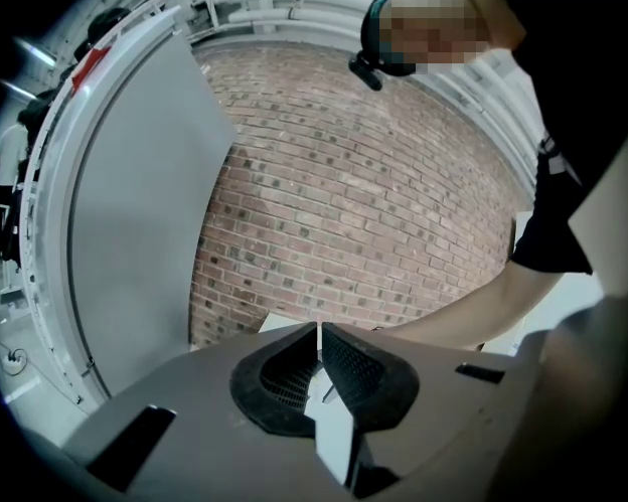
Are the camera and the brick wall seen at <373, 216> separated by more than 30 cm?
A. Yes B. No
A.
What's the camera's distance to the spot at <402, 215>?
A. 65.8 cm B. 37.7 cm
A.
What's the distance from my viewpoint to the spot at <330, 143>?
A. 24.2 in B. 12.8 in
A.
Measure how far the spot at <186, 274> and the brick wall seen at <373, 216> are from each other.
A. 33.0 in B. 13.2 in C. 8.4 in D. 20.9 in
A.
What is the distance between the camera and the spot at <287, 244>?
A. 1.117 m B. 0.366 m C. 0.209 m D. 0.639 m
D.
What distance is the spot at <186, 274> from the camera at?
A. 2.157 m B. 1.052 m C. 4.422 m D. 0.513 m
D.
